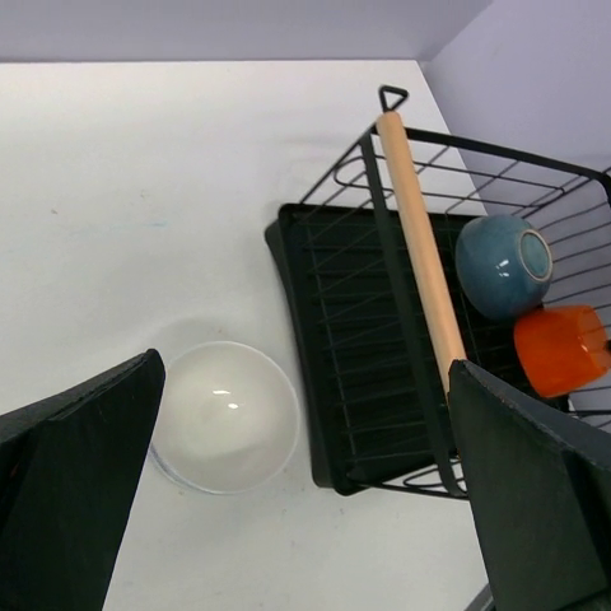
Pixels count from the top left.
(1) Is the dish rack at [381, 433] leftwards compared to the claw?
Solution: No
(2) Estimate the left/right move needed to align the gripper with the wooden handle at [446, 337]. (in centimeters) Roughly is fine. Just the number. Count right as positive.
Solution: 8
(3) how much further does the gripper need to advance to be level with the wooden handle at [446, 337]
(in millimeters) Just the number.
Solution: 114
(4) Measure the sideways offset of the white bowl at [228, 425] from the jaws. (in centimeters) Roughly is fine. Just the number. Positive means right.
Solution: -8
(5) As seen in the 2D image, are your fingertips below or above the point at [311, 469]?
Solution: Above
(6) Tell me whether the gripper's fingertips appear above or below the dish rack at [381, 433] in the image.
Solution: Above
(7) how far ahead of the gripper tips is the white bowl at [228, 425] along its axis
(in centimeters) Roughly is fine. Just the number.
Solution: 11
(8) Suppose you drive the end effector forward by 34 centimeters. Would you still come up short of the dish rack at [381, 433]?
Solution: No
